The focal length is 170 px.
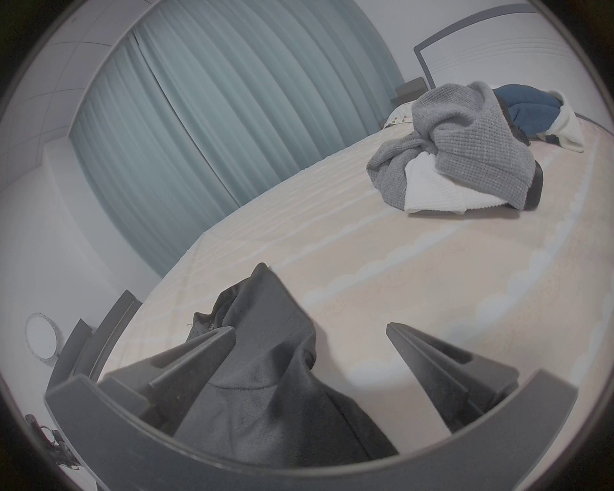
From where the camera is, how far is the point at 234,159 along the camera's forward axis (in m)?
1.129

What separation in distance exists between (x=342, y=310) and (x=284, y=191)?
59.4cm

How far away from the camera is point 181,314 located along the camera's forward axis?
263 millimetres

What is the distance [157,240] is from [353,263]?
2278 millimetres

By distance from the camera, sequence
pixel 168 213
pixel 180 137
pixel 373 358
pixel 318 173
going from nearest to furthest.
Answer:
pixel 373 358
pixel 318 173
pixel 180 137
pixel 168 213

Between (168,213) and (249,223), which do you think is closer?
(249,223)

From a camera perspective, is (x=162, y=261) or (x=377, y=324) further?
(x=162, y=261)

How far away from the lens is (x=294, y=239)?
0.260m

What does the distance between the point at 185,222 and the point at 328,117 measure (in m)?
1.600

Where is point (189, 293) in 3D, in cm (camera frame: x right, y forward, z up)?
(-26.8, 32.1, -11.0)

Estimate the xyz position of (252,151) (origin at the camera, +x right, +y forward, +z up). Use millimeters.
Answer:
(-408, 1114, 704)

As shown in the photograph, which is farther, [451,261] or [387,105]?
[387,105]

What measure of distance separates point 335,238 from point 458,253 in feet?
0.440

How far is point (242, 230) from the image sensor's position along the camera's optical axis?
49.3 centimetres

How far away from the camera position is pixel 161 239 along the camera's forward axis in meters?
1.544

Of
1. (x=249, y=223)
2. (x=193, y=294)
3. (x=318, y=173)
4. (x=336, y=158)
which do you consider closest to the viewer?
(x=193, y=294)

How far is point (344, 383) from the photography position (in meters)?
0.081

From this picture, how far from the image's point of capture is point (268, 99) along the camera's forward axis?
0.931 metres

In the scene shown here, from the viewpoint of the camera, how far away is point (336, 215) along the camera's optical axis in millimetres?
252

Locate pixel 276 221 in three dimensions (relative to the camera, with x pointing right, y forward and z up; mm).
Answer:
(-70, 381, 56)

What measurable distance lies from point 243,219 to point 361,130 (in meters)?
1.141

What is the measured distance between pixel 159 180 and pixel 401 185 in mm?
1861

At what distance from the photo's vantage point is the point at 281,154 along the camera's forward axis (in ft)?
3.769
